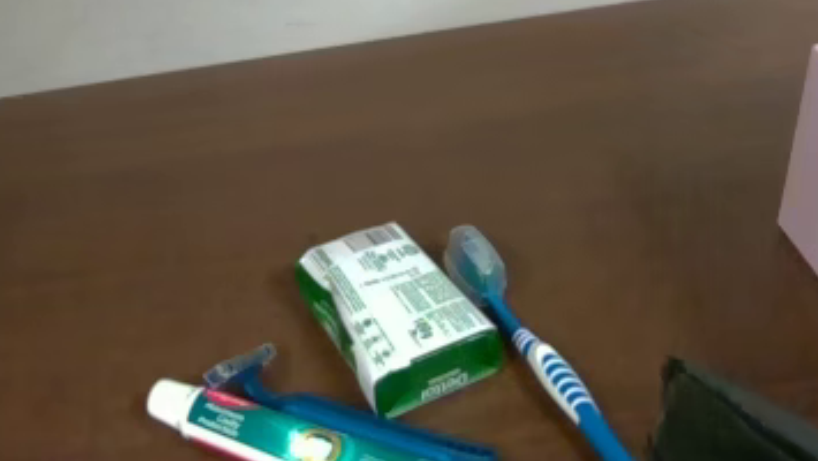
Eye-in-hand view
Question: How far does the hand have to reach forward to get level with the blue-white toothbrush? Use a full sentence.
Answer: The along-axis distance from the fingertips to the blue-white toothbrush works out to 21.4 cm.

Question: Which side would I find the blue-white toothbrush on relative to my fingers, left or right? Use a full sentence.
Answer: For alignment with the blue-white toothbrush, the direction of travel is right.

